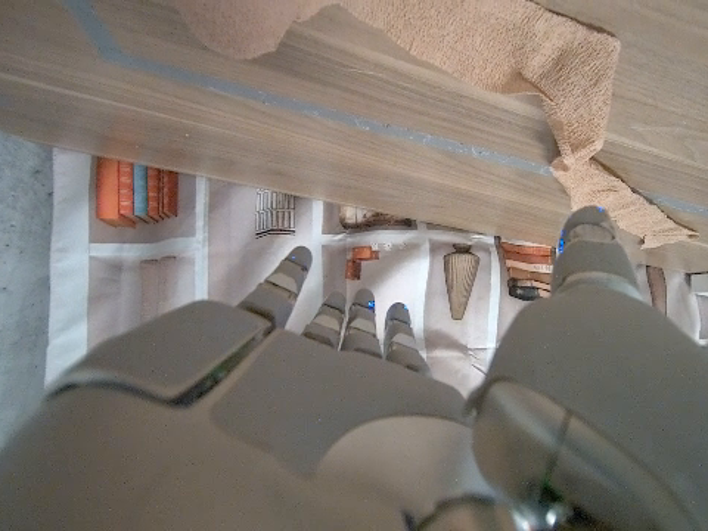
> If you stretched a string from the point at 33,56 straight to the point at 42,25, how long would it be (meters)? Just the number.
0.054
> I want to know how far the point at 261,157 is from the camera. I need it in meters. Just the number.
0.435
> Along the viewing direction, how far away is the wrap @ 540,67 (meters)? Just the number.
0.210
> Depth to the point at 384,55, please. I need it in meters. Just the number.
0.238
